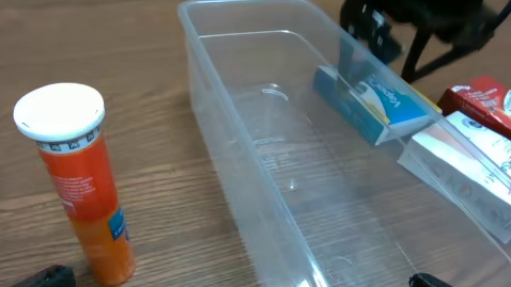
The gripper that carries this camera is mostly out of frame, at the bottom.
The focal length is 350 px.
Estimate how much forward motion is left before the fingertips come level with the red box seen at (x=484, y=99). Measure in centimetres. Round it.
The red box seen at (x=484, y=99): 29 centimetres.
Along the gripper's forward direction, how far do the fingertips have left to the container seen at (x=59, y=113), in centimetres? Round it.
Looks like 6 centimetres.
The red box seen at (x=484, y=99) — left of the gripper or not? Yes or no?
no
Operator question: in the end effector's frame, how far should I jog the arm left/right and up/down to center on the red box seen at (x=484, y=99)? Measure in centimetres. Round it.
Shift 26 centimetres right and 3 centimetres down.
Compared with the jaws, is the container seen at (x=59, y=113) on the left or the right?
I'd say left.
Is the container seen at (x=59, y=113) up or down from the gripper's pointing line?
The gripper should go up.
